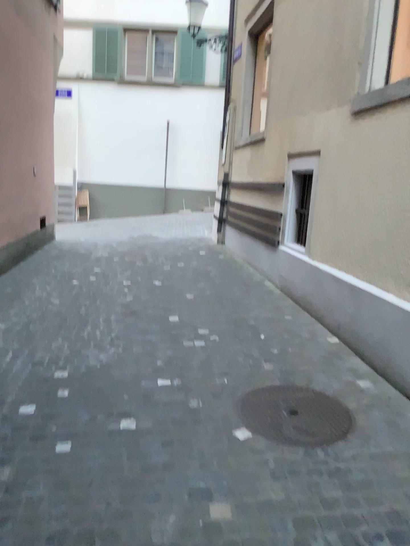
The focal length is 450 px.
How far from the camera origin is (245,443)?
2.50m

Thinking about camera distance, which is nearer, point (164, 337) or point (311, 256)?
point (164, 337)

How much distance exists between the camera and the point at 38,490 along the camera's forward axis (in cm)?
210

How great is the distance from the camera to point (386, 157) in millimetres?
3418

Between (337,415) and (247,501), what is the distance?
997mm

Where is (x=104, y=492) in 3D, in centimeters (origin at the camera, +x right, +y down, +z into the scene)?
(-46, 104, 209)

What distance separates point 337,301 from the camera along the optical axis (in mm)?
4117

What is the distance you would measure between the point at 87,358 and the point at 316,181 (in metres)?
2.86

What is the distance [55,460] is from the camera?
232cm

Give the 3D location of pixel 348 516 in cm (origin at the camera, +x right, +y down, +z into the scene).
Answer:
(63, 109, 197)

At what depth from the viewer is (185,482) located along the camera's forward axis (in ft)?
7.13

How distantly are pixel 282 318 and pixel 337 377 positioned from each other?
143 centimetres

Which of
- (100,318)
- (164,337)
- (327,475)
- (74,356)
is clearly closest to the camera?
(327,475)

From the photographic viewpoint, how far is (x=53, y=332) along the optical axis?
4148 mm

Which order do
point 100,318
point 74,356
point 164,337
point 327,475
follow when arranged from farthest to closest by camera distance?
1. point 100,318
2. point 164,337
3. point 74,356
4. point 327,475

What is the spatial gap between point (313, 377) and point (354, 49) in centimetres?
279

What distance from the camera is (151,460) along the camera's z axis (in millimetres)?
2332

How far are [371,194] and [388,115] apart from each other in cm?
60

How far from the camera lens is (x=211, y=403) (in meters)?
2.95

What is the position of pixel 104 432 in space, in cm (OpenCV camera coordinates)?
(-57, 94, 258)

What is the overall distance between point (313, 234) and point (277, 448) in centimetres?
275

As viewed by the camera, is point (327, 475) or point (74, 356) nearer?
point (327, 475)

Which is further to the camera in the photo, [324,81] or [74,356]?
[324,81]
